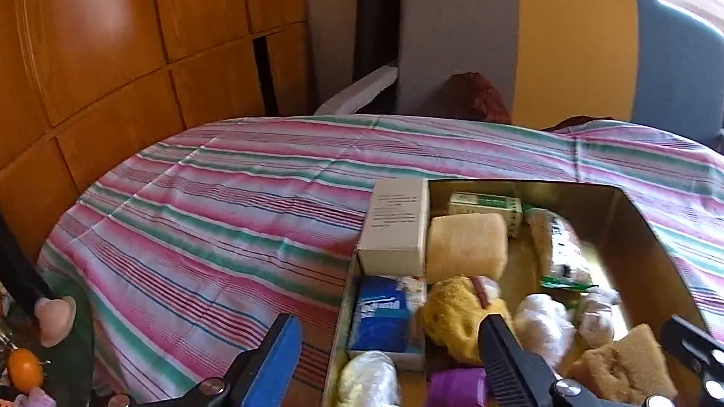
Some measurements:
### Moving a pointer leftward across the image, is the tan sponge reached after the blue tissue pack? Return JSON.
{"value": "no"}

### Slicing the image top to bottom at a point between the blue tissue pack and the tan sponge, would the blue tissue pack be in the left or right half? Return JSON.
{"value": "left"}

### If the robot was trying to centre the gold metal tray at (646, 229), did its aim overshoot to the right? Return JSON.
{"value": "no"}

